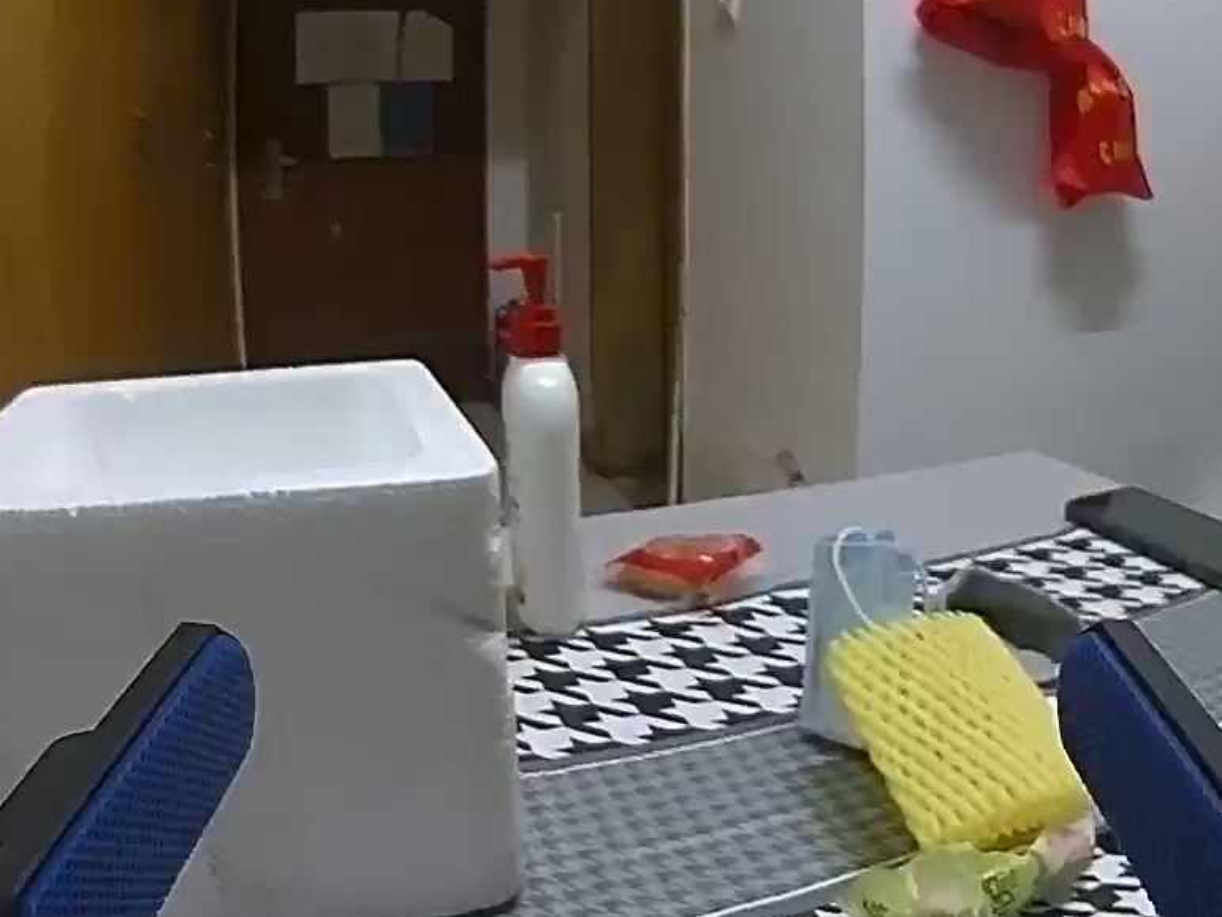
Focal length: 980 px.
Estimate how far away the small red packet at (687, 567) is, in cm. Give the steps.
Physical span ≈ 8.0 cm
Edges: (608, 567), (744, 567)
Span in the image = 744 - 608 = 136 px
Depth = focal length · physical span / span in the image = 980 · 8.0 / 136 = 57.6 cm
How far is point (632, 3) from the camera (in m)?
2.908
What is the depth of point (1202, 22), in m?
1.752
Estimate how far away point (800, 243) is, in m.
1.787
